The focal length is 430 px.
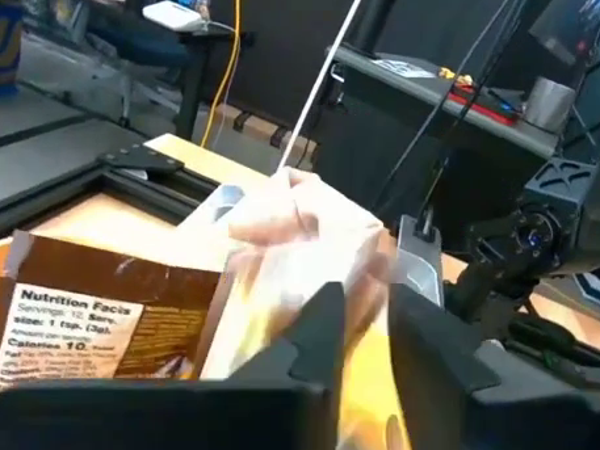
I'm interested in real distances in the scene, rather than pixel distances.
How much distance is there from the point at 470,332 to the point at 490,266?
0.930ft

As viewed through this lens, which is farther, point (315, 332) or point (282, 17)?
point (282, 17)

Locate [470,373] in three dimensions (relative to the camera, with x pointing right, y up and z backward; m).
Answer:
(0.025, -0.022, -0.061)

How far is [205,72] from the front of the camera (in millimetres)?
1977

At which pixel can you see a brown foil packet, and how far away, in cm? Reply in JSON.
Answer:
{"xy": [117, 332], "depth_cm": 16.0}

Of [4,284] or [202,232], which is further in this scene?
[202,232]

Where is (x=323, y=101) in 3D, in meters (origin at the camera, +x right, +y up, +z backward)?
(0.046, 0.238, -0.822)

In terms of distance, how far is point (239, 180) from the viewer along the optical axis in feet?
1.570

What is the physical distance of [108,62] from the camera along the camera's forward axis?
8.970ft

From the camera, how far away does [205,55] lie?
1.894 m

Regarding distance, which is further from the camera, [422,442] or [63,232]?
[63,232]

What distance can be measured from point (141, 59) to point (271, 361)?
280.0 centimetres

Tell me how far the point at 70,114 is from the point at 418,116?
7.770ft

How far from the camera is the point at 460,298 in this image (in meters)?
0.358

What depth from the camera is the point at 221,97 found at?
2.261 m

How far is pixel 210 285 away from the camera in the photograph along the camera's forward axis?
172mm

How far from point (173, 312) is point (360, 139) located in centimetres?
68.0

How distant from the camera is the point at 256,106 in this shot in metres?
2.343
